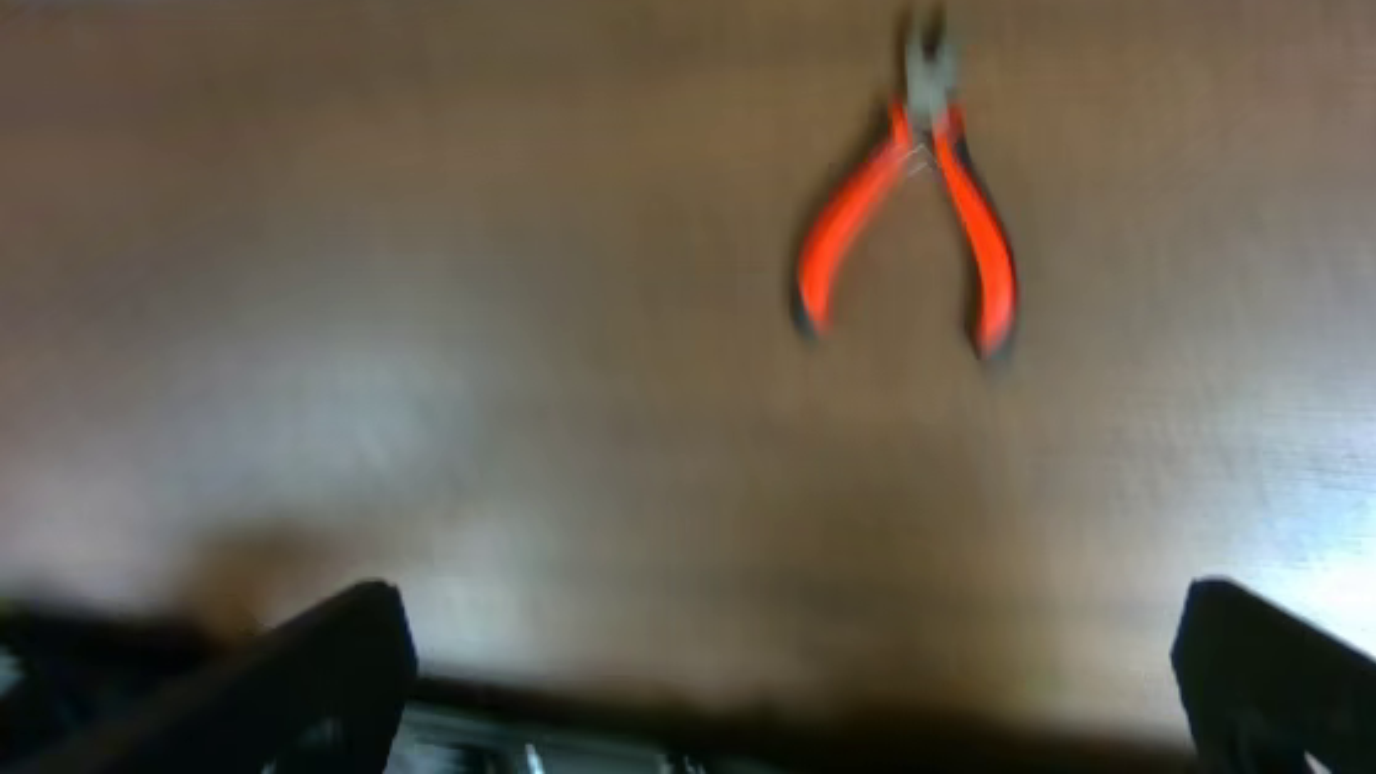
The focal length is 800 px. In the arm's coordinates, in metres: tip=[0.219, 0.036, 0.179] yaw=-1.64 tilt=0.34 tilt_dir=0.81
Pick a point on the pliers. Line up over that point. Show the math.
Pliers: pixel (923, 117)
Spot straight below the gripper: (930, 316)
Gap right in the image ≈ -0.006 m
Gap up in the image ≈ 0.066 m
Image right, in the arm's axes = (cos(yaw), sin(yaw)) = (cos(-1.64), sin(-1.64)) = (-0.069, -0.998)
Image up, in the arm's axes = (-sin(yaw), cos(yaw)) = (0.998, -0.069)
Move = gap right * image right + gap up * image up = -0.006 * (-0.069, -0.998) + 0.066 * (0.998, -0.069) = (0.066, 0.001) m
New position = tip + move = (0.219, 0.036) + (0.066, 0.001) = (0.285, 0.037) m
Length of the move = sqrt(0.066^2 + 0.001^2) = 0.066 m
Lined up before the move (within 0.02 m)? 0.066 >= 0.02, so no
